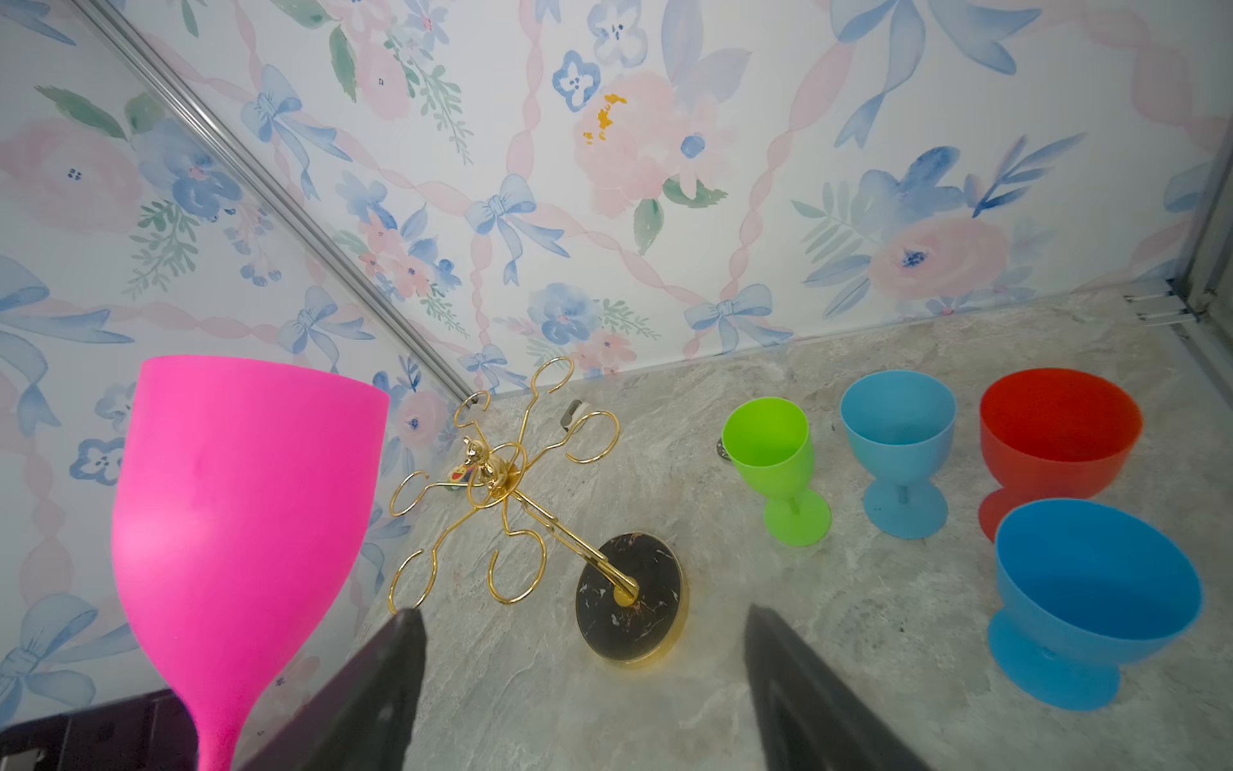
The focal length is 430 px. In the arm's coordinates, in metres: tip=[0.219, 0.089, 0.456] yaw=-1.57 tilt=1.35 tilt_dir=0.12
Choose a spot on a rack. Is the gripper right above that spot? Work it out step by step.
Rack: at (498, 474)
Going straight down, the gripper lands: below the image
Error right in the image ~ -0.174 m
Error up in the image ~ 0.205 m
Image right, in the arm's axes = (cos(yaw), sin(yaw)) = (cos(-1.57), sin(-1.57)) = (0.001, -1.000)
Image up, in the arm's axes = (-sin(yaw), cos(yaw)) = (1.000, 0.001)
Move = error right * image right + error up * image up = -0.174 * (0.001, -1.000) + 0.205 * (1.000, 0.001) = (0.205, 0.174) m
Goal = tip + move = (0.219, 0.089) + (0.205, 0.174) = (0.424, 0.263) m
Distance to move = sqrt(0.205**2 + 0.174**2) = 0.269 m
Lined up (within 0.02 m)? 0.269 >= 0.02, so no
